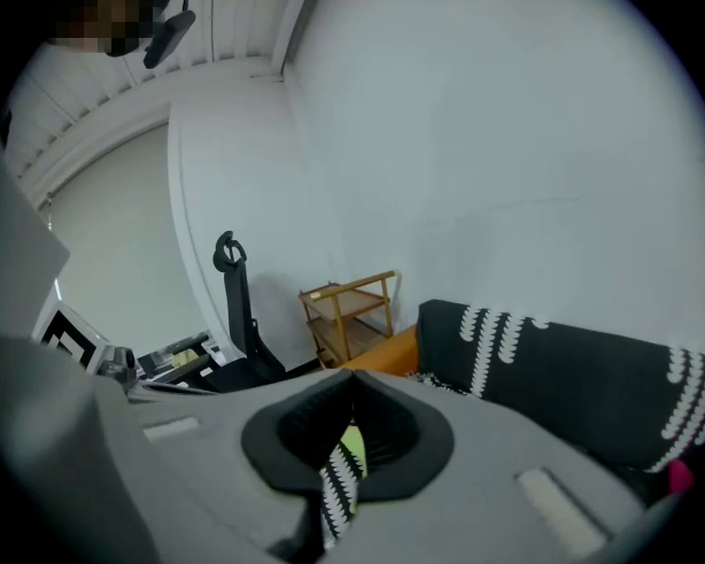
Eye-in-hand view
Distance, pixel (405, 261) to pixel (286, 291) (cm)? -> Roughly 90.2 centimeters
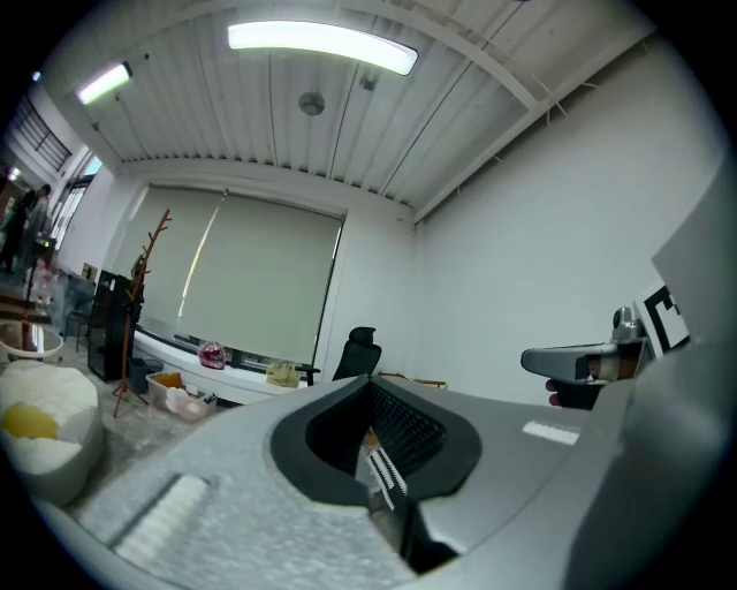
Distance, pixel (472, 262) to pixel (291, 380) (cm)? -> Roughly 214.4 centimeters
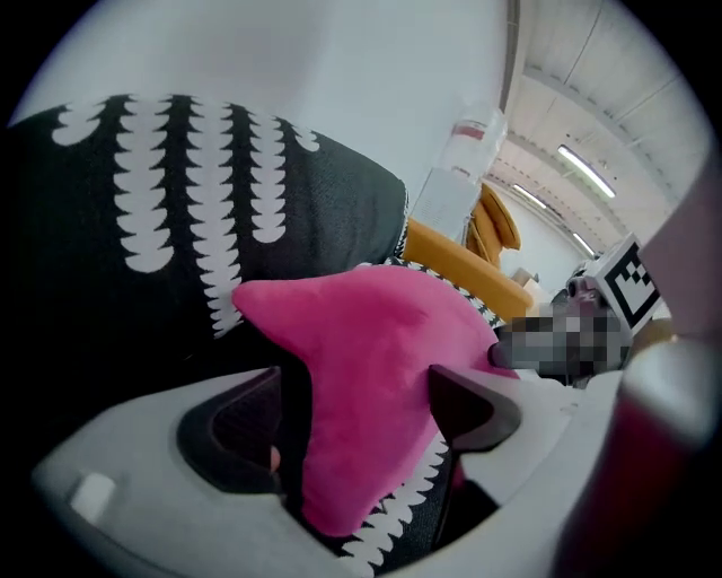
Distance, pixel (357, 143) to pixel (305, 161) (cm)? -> Roughly 19.2 centimeters
